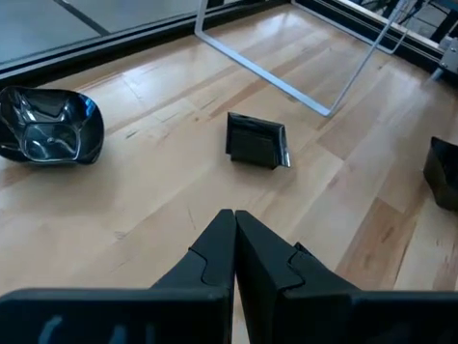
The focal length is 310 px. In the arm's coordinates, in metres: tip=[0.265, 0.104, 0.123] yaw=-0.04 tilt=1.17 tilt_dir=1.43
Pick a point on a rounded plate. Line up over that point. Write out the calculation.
Rounded plate: pixel (44, 126)
Going straight down, the gripper lands at: (179, 342)
Gap right in the image ~ -0.129 m
Gap up in the image ~ 0.146 m
Image right, in the arm's axes = (cos(yaw), sin(yaw)) = (cos(-0.04), sin(-0.04)) = (0.999, -0.040)
Image up, in the arm's axes = (-sin(yaw), cos(yaw)) = (0.040, 0.999)
Move = gap right * image right + gap up * image up = -0.129 * (0.999, -0.040) + 0.146 * (0.040, 0.999) = (-0.123, 0.151) m
New position = tip + move = (0.265, 0.104) + (-0.123, 0.151) = (0.142, 0.255) m
Distance to move = sqrt((-0.123)**2 + 0.151**2) = 0.195 m
Lined up before the move (within 0.02 m)? 0.195 >= 0.02, so no
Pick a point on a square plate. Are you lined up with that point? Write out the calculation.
Square plate: pixel (257, 141)
Going straight down, the gripper lands at: (179, 342)
Gap right in the image ~ 0.063 m
Gap up in the image ~ 0.187 m
Image right, in the arm's axes = (cos(yaw), sin(yaw)) = (cos(-0.04), sin(-0.04)) = (0.999, -0.040)
Image up, in the arm's axes = (-sin(yaw), cos(yaw)) = (0.040, 0.999)
Move = gap right * image right + gap up * image up = 0.063 * (0.999, -0.040) + 0.187 * (0.040, 0.999) = (0.070, 0.184) m
New position = tip + move = (0.265, 0.104) + (0.070, 0.184) = (0.335, 0.288) m
Distance to move = sqrt(0.070**2 + 0.184**2) = 0.197 m
Lined up (within 0.02 m)? 0.197 >= 0.02, so no
